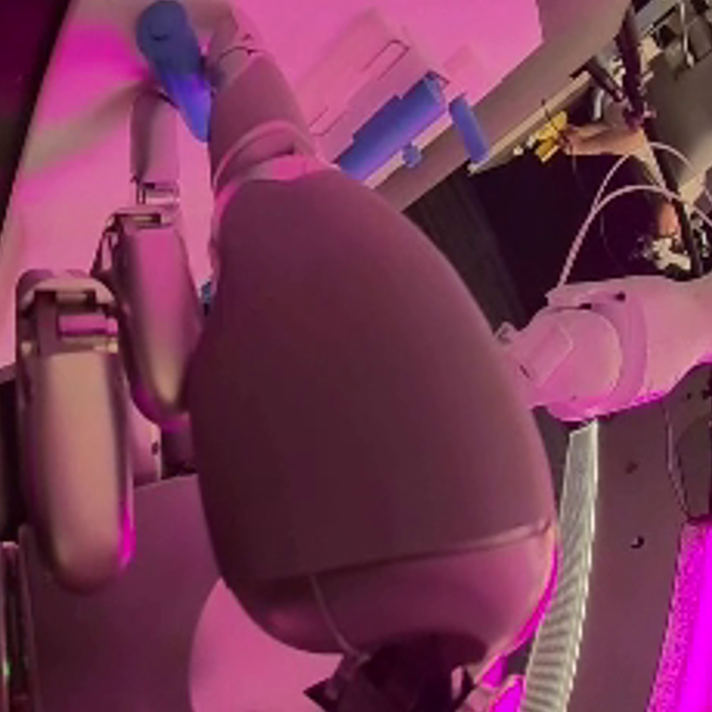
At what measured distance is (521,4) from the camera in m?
0.217

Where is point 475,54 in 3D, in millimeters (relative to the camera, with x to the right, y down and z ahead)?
(84, -144, 234)

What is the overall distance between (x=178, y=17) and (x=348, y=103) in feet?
0.318

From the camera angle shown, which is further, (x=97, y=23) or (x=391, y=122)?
(x=391, y=122)

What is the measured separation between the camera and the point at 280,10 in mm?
106

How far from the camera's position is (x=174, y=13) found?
0.257 ft

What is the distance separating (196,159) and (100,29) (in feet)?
0.273

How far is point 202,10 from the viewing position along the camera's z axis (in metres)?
0.087

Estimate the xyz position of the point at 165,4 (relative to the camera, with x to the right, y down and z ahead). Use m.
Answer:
(-0.043, -0.067, 0.076)

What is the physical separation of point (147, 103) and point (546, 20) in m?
0.328

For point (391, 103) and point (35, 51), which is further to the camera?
point (391, 103)

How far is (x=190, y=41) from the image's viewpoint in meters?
0.084

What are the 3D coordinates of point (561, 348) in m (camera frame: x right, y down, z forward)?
(0.191, 0.002, 0.379)

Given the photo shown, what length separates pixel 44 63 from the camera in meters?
0.070

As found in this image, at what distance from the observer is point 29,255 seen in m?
0.135

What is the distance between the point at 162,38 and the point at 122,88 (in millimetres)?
24

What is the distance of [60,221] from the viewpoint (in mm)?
129

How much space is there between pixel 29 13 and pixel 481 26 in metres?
0.229

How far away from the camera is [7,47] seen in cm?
5.9

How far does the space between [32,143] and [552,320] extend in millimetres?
414
